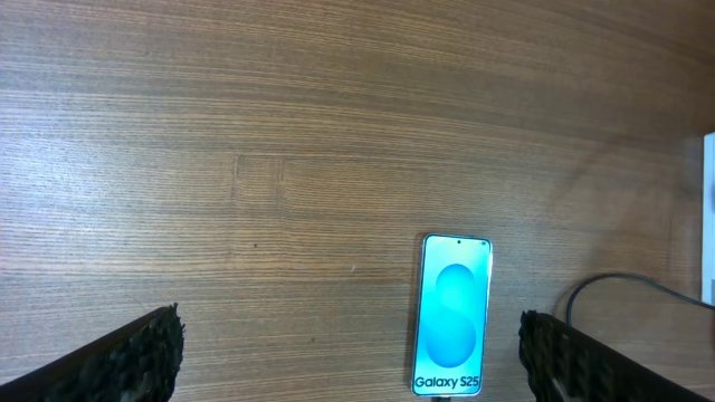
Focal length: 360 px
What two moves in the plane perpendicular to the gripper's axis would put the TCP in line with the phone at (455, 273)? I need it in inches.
right 3.6 / down 5.3
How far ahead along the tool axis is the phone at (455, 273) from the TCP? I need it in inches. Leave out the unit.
8.0
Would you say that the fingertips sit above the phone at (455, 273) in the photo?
no
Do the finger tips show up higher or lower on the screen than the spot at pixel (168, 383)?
higher
